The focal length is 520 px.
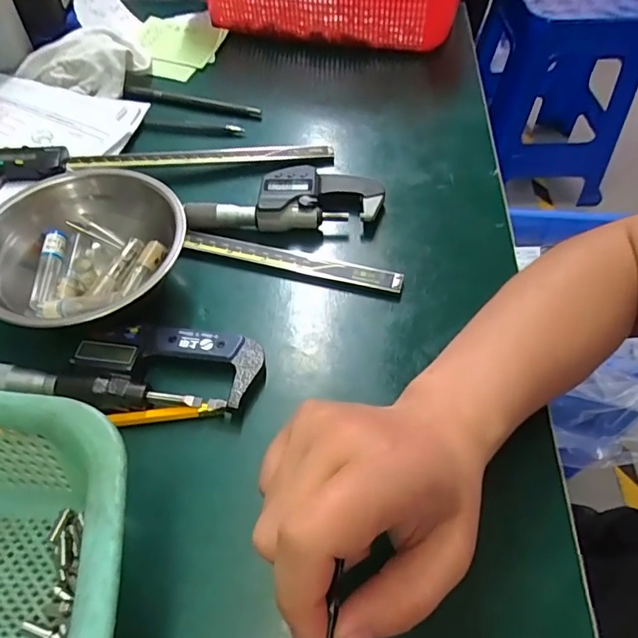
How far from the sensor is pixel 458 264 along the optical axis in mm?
363

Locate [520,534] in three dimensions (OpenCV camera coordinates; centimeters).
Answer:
(10.1, 10.8, 25.7)

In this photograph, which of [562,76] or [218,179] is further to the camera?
[562,76]

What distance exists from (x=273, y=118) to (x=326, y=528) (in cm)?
39.8

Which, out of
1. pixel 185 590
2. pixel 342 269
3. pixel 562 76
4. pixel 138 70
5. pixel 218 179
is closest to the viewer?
pixel 185 590

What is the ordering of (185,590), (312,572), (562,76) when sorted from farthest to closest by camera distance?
(562,76)
(185,590)
(312,572)

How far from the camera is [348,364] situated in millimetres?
316

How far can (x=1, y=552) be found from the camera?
246 millimetres

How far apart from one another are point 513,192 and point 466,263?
3.804 feet

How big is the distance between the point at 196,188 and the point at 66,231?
0.106 meters

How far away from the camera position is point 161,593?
0.782 feet

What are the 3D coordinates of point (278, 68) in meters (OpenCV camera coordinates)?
(-0.039, -0.244, 0.514)

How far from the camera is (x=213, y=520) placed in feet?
0.872

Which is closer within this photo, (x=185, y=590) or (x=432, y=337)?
(x=185, y=590)

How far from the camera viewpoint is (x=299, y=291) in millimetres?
350

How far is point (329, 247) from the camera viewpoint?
1.286 feet

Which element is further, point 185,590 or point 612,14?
point 612,14

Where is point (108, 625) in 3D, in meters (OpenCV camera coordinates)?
(-0.072, 0.105, 0.173)

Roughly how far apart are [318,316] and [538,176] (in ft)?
4.058

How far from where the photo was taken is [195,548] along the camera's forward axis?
25.4 centimetres

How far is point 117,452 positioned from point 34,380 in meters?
0.117

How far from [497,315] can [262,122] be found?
0.953 ft

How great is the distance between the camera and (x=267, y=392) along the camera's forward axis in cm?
30.8
